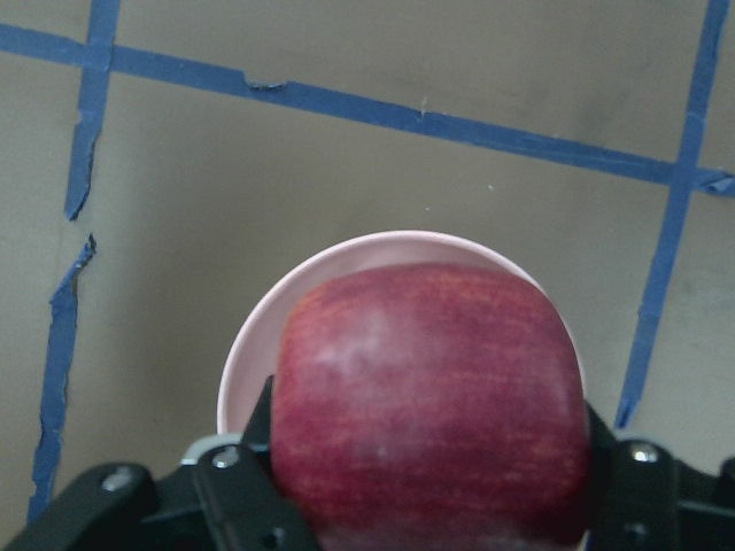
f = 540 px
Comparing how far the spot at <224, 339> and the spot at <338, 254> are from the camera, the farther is the spot at <224, 339>.
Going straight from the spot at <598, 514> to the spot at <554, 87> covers 18.4 centimeters.
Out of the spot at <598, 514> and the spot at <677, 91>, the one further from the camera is the spot at <677, 91>.
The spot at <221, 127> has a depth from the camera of 21.0 centimeters.
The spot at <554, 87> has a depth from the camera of 22.2 centimeters.
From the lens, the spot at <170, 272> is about 21.4 centimeters away.
